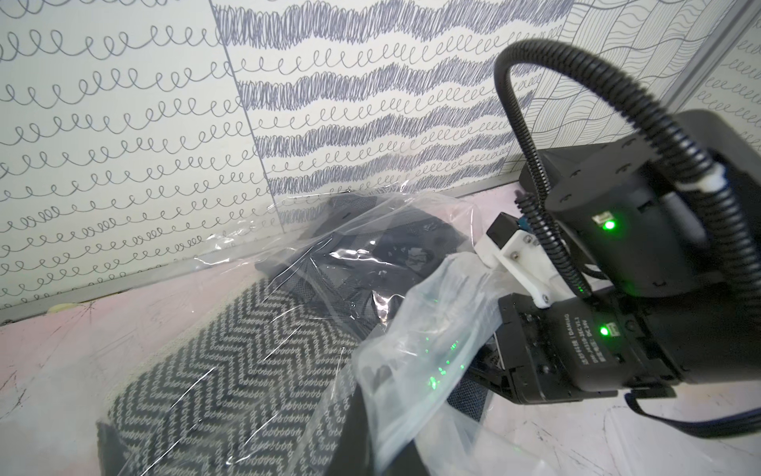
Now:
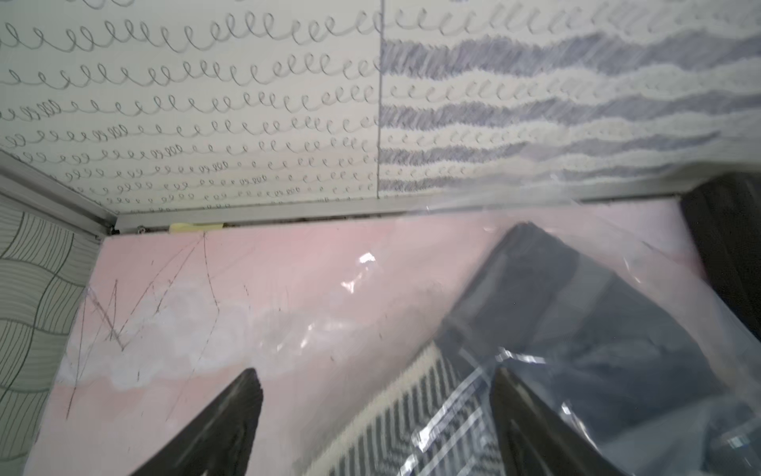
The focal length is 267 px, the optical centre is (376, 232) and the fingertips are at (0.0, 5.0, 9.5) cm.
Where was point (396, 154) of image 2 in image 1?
[285, 183]
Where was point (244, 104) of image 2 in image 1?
[123, 151]
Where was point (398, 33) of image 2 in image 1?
[247, 76]
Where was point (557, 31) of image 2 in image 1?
[364, 65]
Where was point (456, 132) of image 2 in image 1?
[328, 153]
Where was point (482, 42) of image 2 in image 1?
[315, 77]
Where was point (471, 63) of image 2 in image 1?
[314, 94]
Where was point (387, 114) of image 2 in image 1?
[262, 145]
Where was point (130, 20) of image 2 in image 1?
out of view
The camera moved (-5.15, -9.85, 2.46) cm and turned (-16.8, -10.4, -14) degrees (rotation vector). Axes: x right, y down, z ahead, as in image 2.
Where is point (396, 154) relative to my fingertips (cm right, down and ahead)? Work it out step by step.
In image 1: (285, 183)
Lens distortion: small
Corrected for the turn = (285, 183) rotated by (16.8, 10.4, 14) degrees = (355, 82)
Parallax in y = 82 - 154 = -72 px
Pixels from centre = 82 - 232 = -150 px
Depth = (focal length · move down - pixels from centre · move ahead) / parallax = (267 · (-9.85) - (-150) · 2.46) / (-72) = (-2629.95 - (-369)) / (-72) = -2260.95 / (-72) = 31.4 cm
Right of the camera ≈ 2.4 cm
Down from the camera ≈ -8.6 cm
From the fingertips = (right, down, depth) - fingertips = (2.4, -8.6, 31.4) - (0.0, 5.0, 9.5) = (2.4, -13.6, 21.9) cm
Is that point where the fingertips would close? no
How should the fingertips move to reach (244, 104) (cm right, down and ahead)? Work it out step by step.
In image 1: (123, 151)
Lens distortion: small
Corrected for the turn = (123, 151) rotated by (16.8, 10.4, 14) degrees = (205, 16)
Parallax in y = 16 - 104 = -88 px
Pixels from centre = 16 - 232 = -216 px
Depth = (focal length · move down - pixels from centre · move ahead) / parallax = (267 · (-9.85) - (-216) · 2.46) / (-88) = (-2629.95 - (-531.36)) / (-88) = -2098.59 / (-88) = 23.8 cm
Right of the camera ≈ -11.8 cm
Down from the camera ≈ -10.8 cm
From the fingertips = (right, down, depth) - fingertips = (-11.8, -10.8, 23.8) - (0.0, 5.0, 9.5) = (-11.8, -15.8, 14.3) cm
Is that point where the fingertips would close? no
